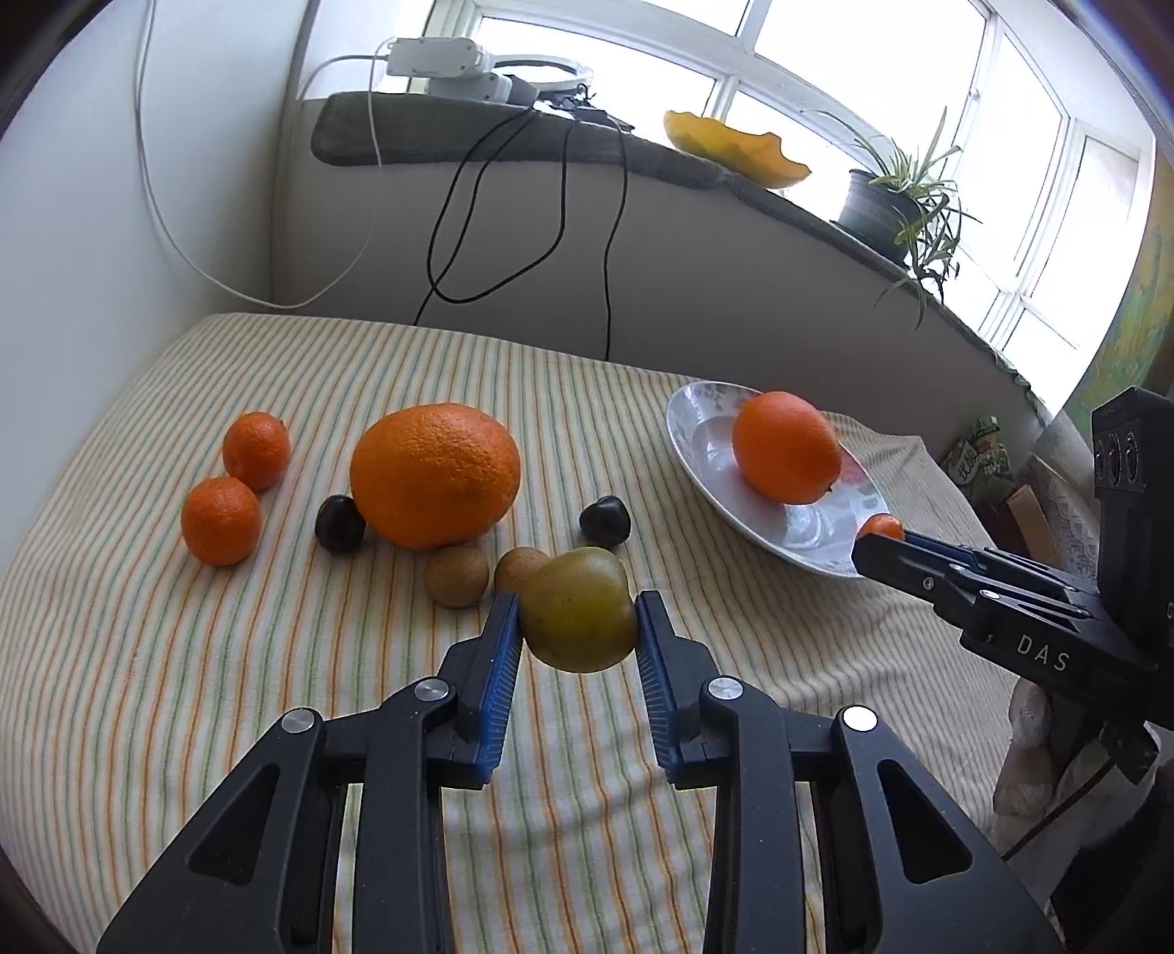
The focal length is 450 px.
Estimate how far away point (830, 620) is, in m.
0.220
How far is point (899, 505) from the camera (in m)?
0.352
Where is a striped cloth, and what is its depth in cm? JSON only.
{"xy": [221, 698], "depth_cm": 11.2}
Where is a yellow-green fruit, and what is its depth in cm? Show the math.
Pixel: (580, 610)
Endpoints: (561, 555), (594, 672)
Span in the image = √((594 − 561)² + (672 − 555)²) = 122 px
Physical span ≈ 3.1 cm
Depth = focal length × physical span / span in the image = 450 × 3.1 / 122 = 11.4 cm
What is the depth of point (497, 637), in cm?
9.5
